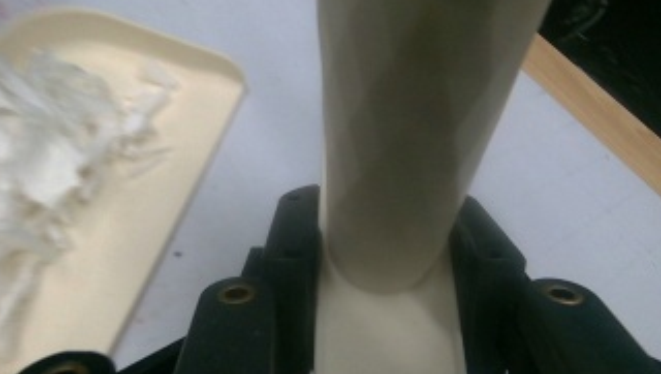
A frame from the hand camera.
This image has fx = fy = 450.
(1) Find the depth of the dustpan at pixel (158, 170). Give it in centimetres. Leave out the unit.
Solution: 20.1
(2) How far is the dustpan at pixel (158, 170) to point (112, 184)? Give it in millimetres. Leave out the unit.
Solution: 19
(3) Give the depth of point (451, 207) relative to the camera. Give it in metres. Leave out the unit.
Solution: 0.076
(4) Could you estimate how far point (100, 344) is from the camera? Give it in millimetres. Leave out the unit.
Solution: 152
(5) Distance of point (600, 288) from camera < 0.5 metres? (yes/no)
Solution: yes
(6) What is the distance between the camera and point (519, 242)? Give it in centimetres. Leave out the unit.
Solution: 22.6
